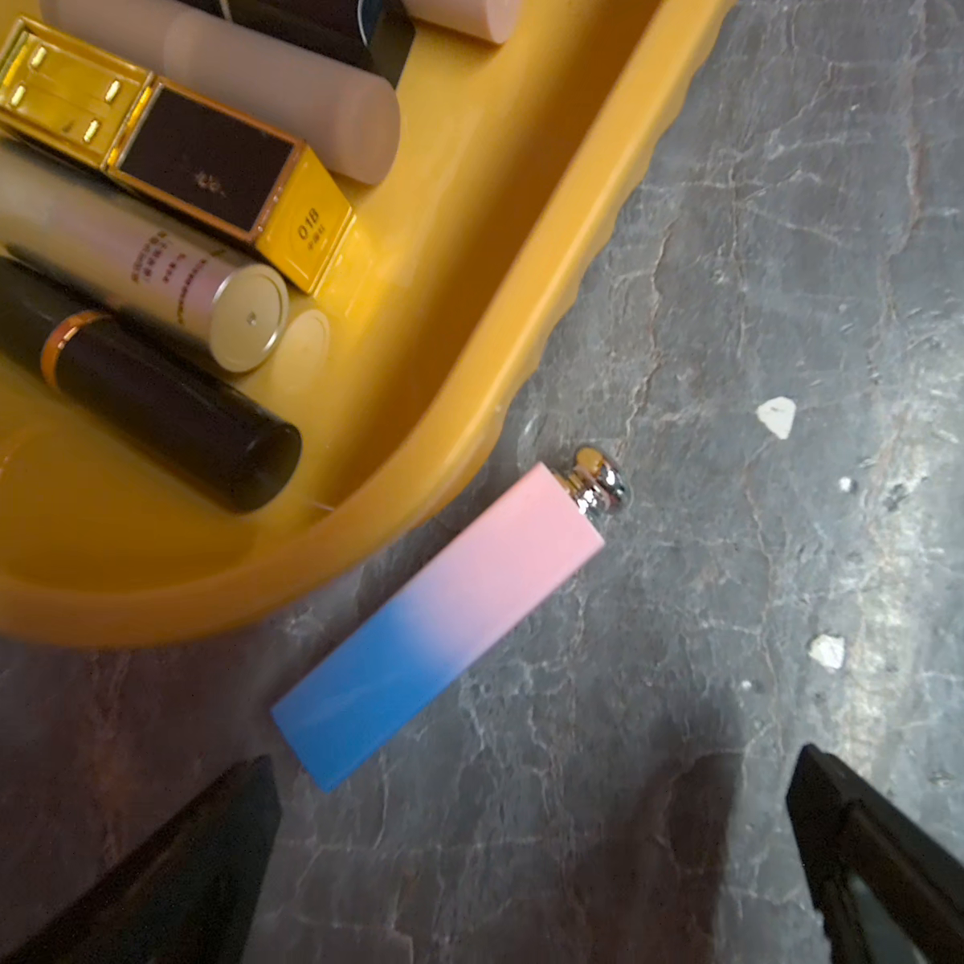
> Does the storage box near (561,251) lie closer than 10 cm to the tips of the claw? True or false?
True
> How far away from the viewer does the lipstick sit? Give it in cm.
10.3 cm
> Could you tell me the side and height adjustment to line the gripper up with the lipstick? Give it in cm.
Left by 1.8 cm, up by 1.9 cm
